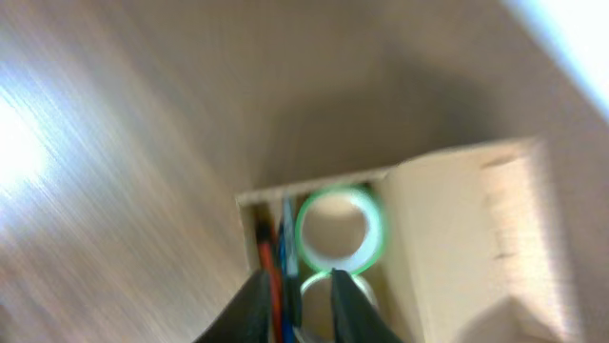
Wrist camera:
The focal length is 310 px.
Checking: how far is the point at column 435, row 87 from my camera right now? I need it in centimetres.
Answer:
40.2 centimetres
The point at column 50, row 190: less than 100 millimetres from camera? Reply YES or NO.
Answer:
NO
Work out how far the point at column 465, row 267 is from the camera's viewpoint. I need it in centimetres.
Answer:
30.5 centimetres
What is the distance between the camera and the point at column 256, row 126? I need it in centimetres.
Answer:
38.6 centimetres
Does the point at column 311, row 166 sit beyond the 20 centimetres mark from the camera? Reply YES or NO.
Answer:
YES
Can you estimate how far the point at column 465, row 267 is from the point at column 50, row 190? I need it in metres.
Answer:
0.472 metres
